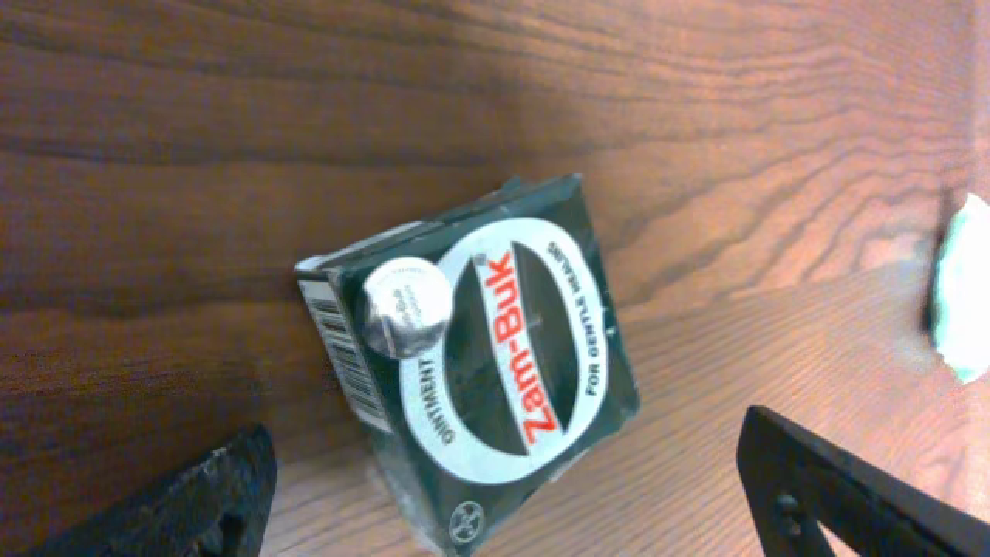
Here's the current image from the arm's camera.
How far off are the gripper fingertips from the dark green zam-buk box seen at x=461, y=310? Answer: roughly 29 millimeters
